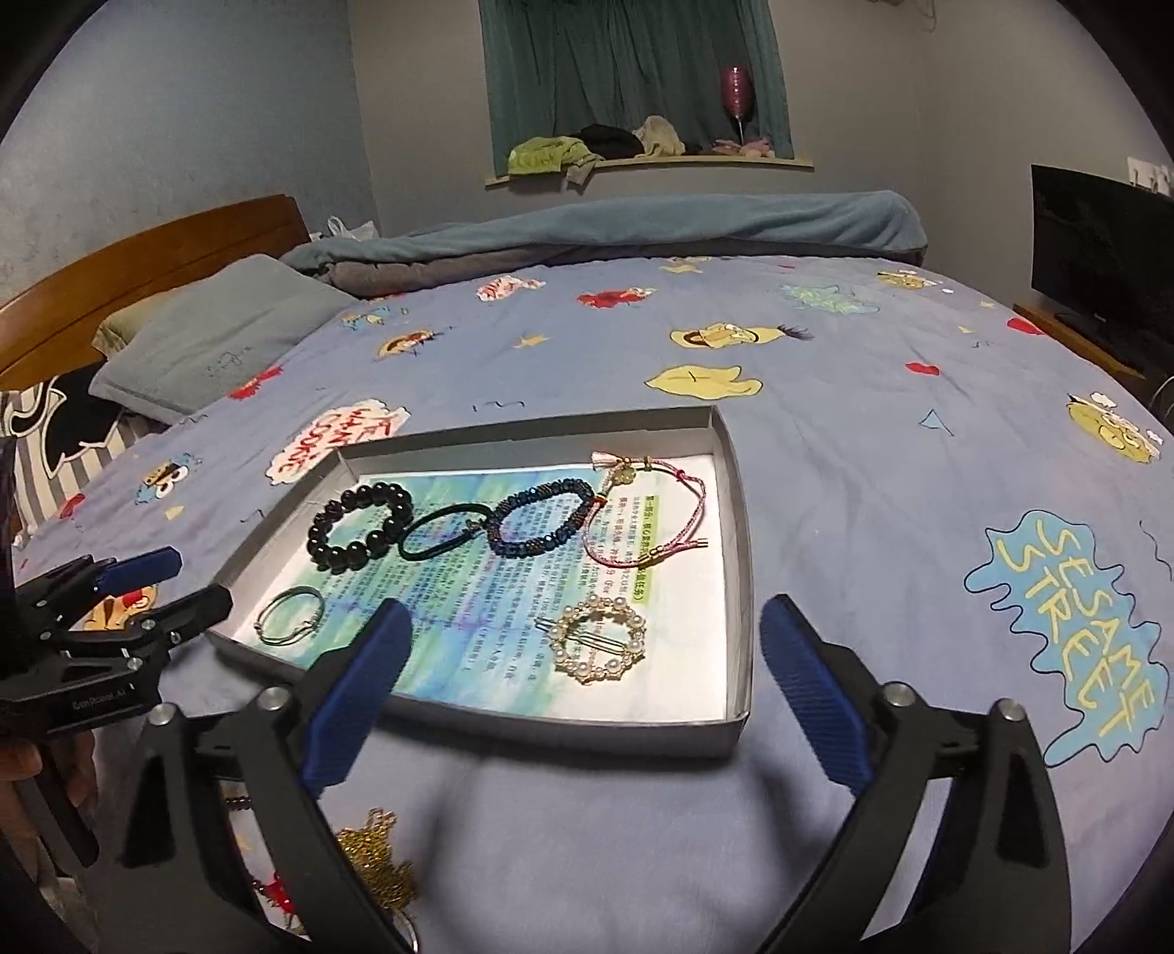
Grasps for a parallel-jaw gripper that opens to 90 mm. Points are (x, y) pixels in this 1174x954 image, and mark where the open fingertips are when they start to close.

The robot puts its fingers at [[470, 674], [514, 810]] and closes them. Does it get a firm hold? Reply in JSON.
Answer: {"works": true}

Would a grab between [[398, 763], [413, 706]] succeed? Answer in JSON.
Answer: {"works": false, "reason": "off_balance"}

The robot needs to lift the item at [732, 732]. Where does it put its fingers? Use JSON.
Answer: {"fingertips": [[542, 781], [550, 714]]}

